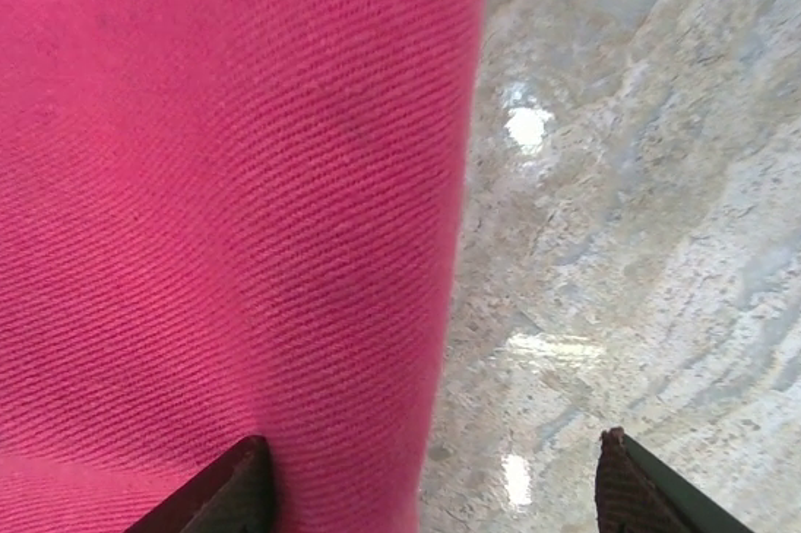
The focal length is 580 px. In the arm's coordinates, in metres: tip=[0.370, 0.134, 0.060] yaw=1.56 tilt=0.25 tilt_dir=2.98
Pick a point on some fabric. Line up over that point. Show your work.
Fabric: at (212, 98)
Spot straight below the gripper: (435, 449)
Offset right in the image ≈ -0.037 m
Offset up in the image ≈ 0.061 m
Image right, in the arm's axes = (cos(yaw), sin(yaw)) = (cos(1.56), sin(1.56)) = (0.011, 1.000)
Image up, in the arm's axes = (-sin(yaw), cos(yaw)) = (-1.000, 0.011)
Move = offset right × image right + offset up × image up = -0.037 × (0.011, 1.000) + 0.061 × (-1.000, 0.011) = (-0.061, -0.036) m
Goal = tip + move = (0.370, 0.134) + (-0.061, -0.036) = (0.309, 0.098) m
Length of the move = √((-0.061)² + (-0.036)²) = 0.071 m
Lined up before moving (within 0.02 m)? 0.071 ≥ 0.02, so no
